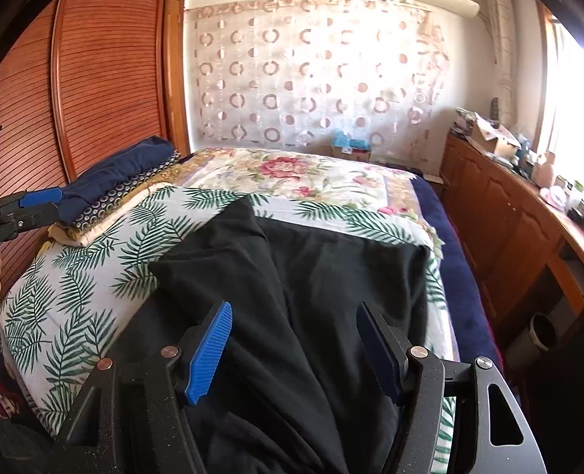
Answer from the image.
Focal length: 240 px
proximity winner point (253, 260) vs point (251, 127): point (253, 260)
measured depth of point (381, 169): 1.3 metres
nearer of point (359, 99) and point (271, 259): point (271, 259)
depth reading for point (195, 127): 2.1 metres
